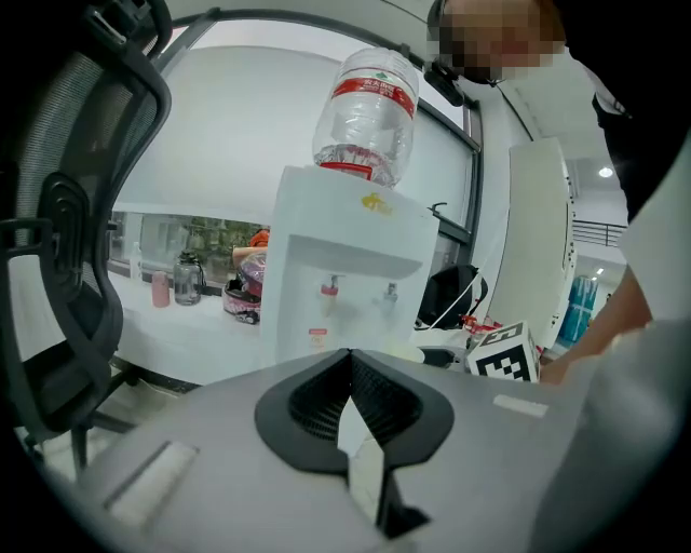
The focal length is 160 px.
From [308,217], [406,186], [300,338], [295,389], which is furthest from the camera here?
[406,186]

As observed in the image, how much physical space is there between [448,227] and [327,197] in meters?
1.11

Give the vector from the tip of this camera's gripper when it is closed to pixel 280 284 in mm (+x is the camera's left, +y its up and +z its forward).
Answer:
(102, 41, 110)

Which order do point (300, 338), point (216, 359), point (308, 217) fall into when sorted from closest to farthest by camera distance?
point (308, 217) < point (300, 338) < point (216, 359)

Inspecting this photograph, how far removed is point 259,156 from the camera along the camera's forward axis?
0.65 m

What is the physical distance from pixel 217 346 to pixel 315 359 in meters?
0.51

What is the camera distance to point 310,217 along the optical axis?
0.21 meters

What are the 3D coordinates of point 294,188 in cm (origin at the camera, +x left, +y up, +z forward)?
(6.9, 11.4, 19.4)

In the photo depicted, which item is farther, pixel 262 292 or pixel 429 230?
pixel 429 230

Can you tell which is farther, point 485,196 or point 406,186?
point 485,196

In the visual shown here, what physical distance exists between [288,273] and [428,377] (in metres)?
0.20

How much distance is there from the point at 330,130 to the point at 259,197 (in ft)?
1.96

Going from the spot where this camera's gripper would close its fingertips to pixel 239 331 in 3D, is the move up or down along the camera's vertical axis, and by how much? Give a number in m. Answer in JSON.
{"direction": "down", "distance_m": 0.137}

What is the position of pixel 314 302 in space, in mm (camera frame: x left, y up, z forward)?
(54, -45, 266)

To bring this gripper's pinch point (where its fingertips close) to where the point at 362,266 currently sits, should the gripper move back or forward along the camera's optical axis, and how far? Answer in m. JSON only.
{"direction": "forward", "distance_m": 0.149}

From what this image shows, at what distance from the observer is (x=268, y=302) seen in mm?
221

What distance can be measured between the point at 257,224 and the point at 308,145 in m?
0.48

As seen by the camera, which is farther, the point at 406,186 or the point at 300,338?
the point at 406,186

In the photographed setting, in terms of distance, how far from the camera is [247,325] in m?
0.52

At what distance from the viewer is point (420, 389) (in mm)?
61

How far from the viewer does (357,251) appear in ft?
0.79

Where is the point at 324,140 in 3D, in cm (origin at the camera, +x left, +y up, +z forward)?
(4.6, 27.5, 27.6)

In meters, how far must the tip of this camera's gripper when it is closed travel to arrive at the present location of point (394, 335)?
0.26

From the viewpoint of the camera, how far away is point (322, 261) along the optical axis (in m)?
0.24

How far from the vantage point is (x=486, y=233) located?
1.00m

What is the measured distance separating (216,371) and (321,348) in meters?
0.31

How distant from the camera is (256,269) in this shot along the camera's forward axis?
51.5 centimetres
